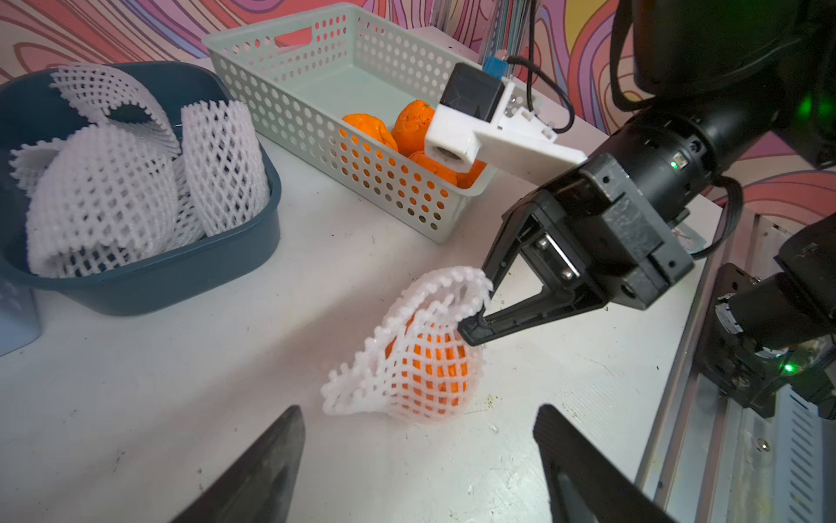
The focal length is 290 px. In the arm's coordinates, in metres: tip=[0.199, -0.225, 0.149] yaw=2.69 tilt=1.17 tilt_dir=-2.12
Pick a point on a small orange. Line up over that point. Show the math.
Small orange: pixel (434, 366)
Going straight down, the gripper lands at: (377, 470)
Offset right in the image ≈ 0.022 m
Offset up in the image ≈ 0.040 m
Image right, in the arm's axes = (cos(yaw), sin(yaw)) = (cos(2.69), sin(2.69)) = (-0.900, 0.436)
Image up, in the arm's axes = (-sin(yaw), cos(yaw)) = (-0.436, -0.900)
Move = offset right × image right + offset up × image up = 0.022 × (-0.900, 0.436) + 0.040 × (-0.436, -0.900) = (-0.037, -0.026) m
Goal = tip + move = (0.199, -0.225) + (-0.037, -0.026) = (0.162, -0.251) m
Distance to move = √((-0.037)² + (-0.026)²) = 0.045 m
Lined up before moving (within 0.02 m)? 0.045 ≥ 0.02, so no
